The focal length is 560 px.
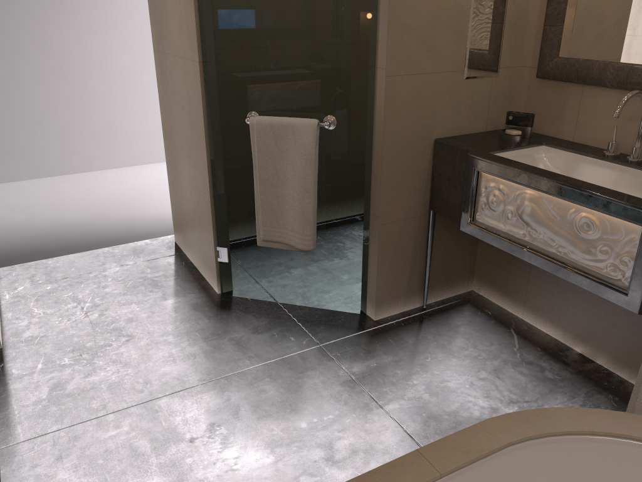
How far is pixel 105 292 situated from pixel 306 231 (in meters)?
1.20

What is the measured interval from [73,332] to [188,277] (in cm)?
69

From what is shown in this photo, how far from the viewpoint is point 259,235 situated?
105 inches

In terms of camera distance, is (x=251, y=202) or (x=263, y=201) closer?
(x=263, y=201)

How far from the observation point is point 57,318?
2695mm

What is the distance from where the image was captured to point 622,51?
7.01 ft

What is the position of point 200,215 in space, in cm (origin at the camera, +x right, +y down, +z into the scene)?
(-63, -13, 292)

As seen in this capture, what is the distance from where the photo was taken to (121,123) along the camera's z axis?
16.5 ft

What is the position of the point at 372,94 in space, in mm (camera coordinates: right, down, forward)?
(434, -1243, 4722)

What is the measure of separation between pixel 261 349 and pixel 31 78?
3478 mm

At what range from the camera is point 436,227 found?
266 centimetres

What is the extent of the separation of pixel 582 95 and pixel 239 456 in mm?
1974

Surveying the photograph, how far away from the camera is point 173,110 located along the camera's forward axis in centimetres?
297

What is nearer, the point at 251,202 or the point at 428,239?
the point at 428,239

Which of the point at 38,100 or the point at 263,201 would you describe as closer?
the point at 263,201

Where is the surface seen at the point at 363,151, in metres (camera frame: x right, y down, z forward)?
(0.42, -0.88, 5.47)

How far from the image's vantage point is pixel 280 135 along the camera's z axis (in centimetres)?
240

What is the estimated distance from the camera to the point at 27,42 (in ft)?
14.6

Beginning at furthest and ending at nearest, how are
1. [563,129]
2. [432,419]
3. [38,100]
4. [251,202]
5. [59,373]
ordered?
[251,202]
[38,100]
[563,129]
[59,373]
[432,419]

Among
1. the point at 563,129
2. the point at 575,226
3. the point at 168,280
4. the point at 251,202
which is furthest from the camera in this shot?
the point at 251,202

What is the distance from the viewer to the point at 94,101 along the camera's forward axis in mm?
4848

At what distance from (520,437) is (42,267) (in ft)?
9.40

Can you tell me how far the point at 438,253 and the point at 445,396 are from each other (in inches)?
31.2
